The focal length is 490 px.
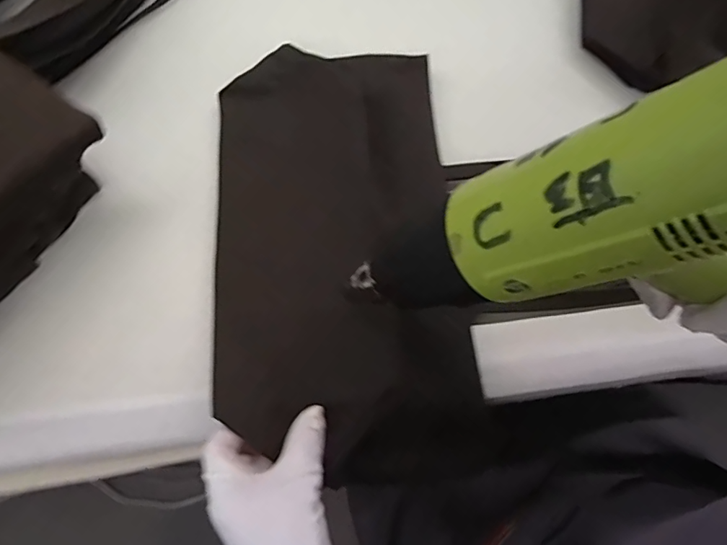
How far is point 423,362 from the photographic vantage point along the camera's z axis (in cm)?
38.8

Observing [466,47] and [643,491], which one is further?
[466,47]

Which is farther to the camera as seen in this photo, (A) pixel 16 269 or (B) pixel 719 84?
(A) pixel 16 269

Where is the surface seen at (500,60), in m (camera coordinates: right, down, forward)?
(0.169, -0.260, 0.601)

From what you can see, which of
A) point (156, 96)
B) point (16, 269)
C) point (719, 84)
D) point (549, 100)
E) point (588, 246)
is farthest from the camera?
point (549, 100)

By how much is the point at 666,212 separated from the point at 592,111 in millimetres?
463

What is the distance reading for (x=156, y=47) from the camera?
553mm

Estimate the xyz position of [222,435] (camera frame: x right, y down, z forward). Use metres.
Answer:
(-0.098, 0.114, 0.340)

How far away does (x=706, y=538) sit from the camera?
0.260 m

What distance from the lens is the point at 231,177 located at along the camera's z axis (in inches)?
17.68

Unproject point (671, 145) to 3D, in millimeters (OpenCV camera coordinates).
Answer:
(111, -45, 175)

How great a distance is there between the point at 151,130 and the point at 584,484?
1.799 feet

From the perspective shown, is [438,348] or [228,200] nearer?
[438,348]

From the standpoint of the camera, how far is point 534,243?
0.221 meters

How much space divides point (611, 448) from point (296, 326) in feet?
1.119

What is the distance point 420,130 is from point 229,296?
0.795 ft

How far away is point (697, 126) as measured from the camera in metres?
0.169

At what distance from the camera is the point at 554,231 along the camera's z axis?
213mm

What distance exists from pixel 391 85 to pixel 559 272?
0.322 m

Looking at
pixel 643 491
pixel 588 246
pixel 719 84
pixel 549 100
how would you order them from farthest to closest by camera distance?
pixel 549 100
pixel 643 491
pixel 588 246
pixel 719 84

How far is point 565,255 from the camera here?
0.215 metres

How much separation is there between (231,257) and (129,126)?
0.211 m

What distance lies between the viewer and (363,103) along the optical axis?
0.463 m
